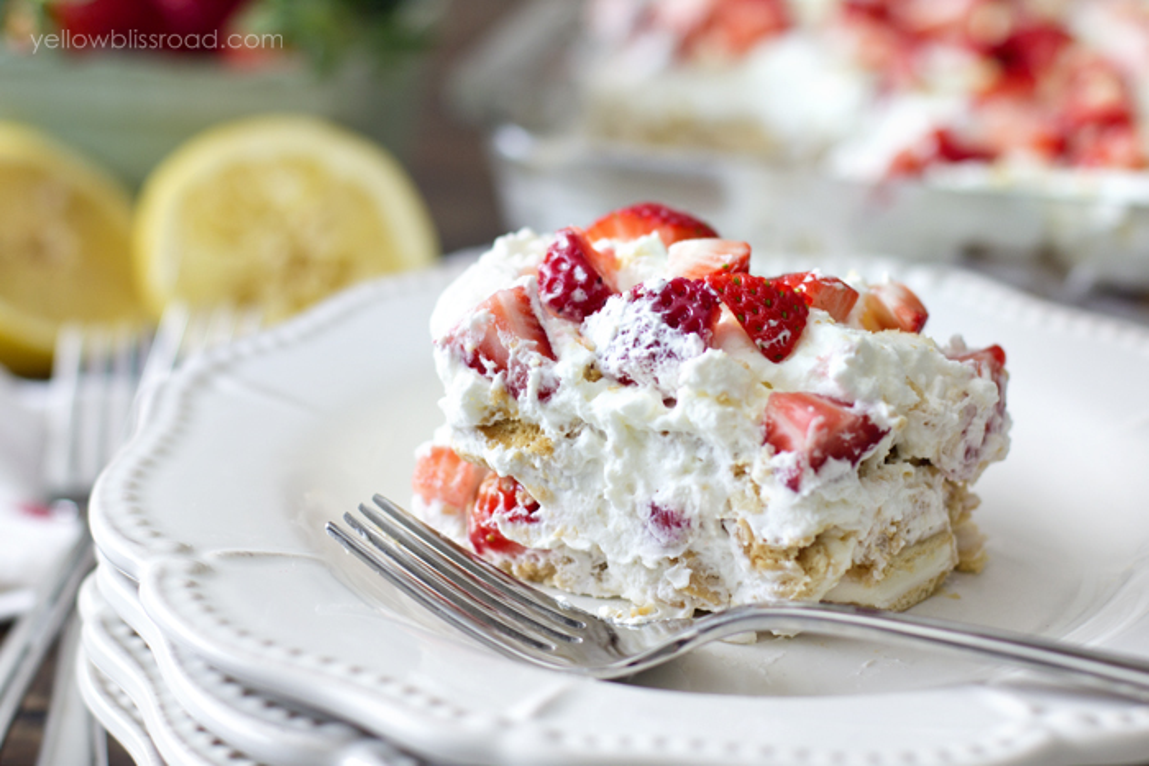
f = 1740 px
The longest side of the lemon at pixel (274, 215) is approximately 2.9 inches.
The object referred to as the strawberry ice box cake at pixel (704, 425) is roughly 3.2 inches long.
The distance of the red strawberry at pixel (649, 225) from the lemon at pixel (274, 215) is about 7.3 inches.
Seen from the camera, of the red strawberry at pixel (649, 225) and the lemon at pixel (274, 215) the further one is the lemon.
